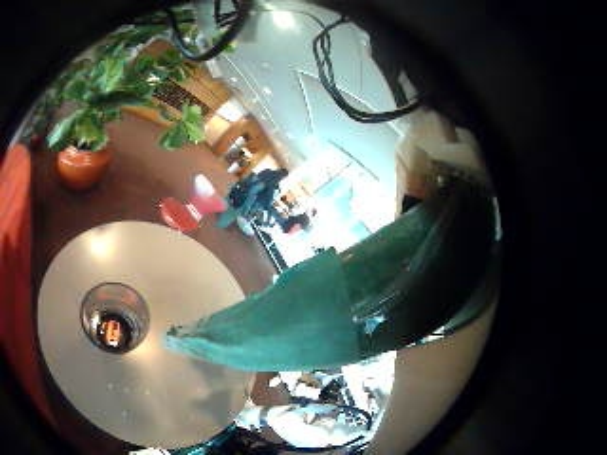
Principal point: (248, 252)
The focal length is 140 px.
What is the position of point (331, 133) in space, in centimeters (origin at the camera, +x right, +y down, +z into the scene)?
(175.3, -249.9, 211.6)

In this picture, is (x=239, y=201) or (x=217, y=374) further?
(x=239, y=201)

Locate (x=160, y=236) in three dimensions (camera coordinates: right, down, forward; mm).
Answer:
(-404, -75, 593)

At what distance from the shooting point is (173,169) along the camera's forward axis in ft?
8.418

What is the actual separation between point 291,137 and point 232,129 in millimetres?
2626

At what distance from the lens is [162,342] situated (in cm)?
35.8

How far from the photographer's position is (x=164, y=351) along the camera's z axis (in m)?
0.343

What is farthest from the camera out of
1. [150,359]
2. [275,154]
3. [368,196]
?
[275,154]

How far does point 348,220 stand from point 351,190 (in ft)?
2.849

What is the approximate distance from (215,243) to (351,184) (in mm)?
3665

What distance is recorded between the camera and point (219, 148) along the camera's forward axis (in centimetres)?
533.0

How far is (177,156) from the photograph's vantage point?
10.119 ft

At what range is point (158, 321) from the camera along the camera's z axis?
0.391 meters

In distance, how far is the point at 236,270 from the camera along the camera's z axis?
7.270 feet

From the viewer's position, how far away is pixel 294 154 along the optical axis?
15.379 feet

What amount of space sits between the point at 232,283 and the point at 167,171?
2.811 metres

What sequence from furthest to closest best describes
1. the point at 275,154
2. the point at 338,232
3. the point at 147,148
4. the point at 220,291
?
the point at 275,154 → the point at 338,232 → the point at 147,148 → the point at 220,291

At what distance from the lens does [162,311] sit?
42.1cm

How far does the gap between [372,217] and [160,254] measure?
4404 millimetres

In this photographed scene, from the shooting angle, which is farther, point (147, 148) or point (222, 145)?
point (222, 145)

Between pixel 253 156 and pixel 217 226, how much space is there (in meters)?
4.687

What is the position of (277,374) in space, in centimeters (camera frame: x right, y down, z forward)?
(39.4, 159.0, 145.1)

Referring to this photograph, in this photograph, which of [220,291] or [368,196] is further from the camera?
[368,196]
